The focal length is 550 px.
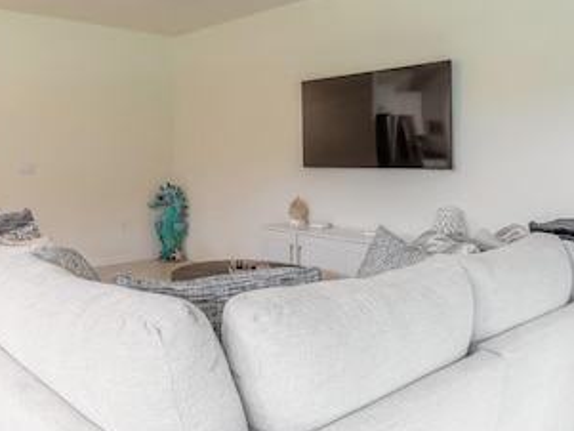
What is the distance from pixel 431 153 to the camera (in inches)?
158

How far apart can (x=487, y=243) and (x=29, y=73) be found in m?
4.29

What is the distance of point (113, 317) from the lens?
112 centimetres

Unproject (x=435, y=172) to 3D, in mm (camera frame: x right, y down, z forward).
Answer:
(1021, -326, 4160)

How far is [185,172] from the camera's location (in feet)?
19.9

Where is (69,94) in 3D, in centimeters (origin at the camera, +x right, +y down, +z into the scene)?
(-220, -122, 521)

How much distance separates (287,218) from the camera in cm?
511

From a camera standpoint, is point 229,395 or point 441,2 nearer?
point 229,395

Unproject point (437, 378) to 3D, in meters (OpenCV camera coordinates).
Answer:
(0.35, 0.39, 1.48)

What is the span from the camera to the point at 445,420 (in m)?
1.42

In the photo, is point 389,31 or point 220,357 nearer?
point 220,357

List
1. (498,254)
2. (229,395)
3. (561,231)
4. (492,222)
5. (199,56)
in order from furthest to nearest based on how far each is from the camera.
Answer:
(199,56), (492,222), (561,231), (498,254), (229,395)

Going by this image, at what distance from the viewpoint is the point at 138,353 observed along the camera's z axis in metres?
1.05

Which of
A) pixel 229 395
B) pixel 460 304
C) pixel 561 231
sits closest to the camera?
pixel 229 395

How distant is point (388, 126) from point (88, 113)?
3.04m

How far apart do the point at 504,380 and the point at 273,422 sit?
0.78 metres

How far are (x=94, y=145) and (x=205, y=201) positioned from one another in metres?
1.31

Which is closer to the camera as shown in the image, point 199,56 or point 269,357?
point 269,357

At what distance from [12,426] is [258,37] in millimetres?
4520

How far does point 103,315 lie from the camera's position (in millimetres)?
1143

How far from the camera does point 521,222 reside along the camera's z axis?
3.82 m

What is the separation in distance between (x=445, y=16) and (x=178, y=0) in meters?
2.16

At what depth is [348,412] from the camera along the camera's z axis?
4.18 feet
